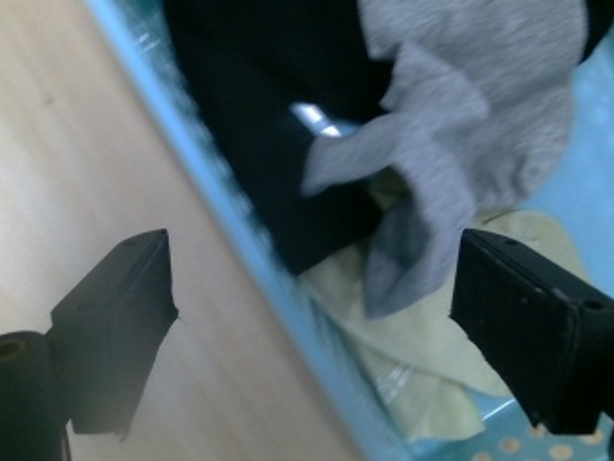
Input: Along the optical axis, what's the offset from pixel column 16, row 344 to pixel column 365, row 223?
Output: Pixel column 365, row 223 sits 5.4 inches further back.
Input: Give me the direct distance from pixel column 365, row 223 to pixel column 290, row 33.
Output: Just about 3.7 inches.
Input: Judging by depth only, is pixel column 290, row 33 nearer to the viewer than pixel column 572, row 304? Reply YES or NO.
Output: NO
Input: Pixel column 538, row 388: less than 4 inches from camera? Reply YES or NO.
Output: YES
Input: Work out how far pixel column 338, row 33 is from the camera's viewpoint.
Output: It's 7.5 inches away.
